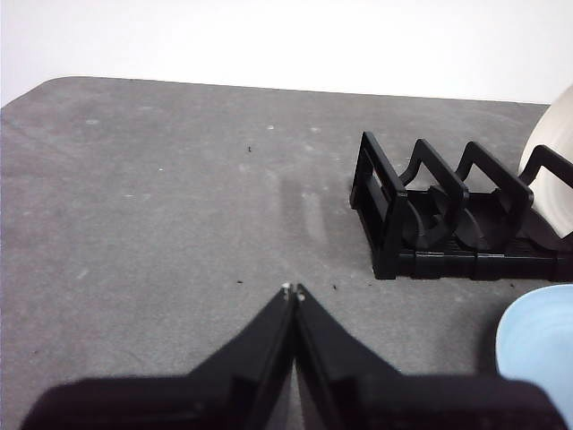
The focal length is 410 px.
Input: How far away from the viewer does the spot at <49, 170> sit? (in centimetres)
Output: I'd estimate 43.0 centimetres.
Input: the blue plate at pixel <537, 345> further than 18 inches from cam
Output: no
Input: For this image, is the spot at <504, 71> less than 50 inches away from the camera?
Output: yes
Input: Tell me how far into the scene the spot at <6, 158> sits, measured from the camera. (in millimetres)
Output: 446 millimetres, roughly.
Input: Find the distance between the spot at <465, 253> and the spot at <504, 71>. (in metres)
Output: It's about 0.599 metres.
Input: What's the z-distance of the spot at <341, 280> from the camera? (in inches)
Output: Close to 12.7 inches.
